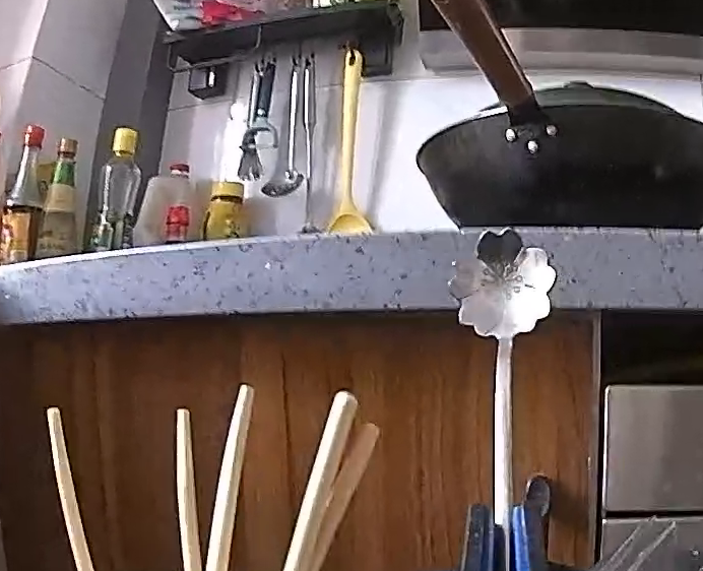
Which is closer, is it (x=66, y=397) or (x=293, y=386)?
(x=293, y=386)

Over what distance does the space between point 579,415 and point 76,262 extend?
341mm

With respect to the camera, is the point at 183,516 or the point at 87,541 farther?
the point at 87,541

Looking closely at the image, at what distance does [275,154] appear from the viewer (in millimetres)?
989

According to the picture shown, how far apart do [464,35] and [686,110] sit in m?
0.627

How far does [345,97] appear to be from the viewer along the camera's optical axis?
0.959 m

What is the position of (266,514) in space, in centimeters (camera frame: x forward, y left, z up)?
(37.2, 5.8, -14.0)

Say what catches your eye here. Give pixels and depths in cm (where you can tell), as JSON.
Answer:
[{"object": "silver spoon", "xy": [503, 398]}, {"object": "black wok", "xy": [577, 165], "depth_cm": 52.9}]

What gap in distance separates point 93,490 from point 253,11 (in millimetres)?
848

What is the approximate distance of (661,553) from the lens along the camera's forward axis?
0.301 metres

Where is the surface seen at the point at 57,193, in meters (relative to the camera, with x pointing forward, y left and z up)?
(0.833, 0.432, 0.142)

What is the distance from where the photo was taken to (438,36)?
913 mm

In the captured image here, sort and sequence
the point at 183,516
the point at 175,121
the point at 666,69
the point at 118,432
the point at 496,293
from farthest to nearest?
the point at 175,121, the point at 666,69, the point at 118,432, the point at 183,516, the point at 496,293

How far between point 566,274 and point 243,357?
0.662ft

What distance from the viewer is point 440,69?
96.7 cm

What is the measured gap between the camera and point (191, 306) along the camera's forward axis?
0.372 m

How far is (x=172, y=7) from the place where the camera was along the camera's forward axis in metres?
0.994

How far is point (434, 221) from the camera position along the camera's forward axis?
3.101ft
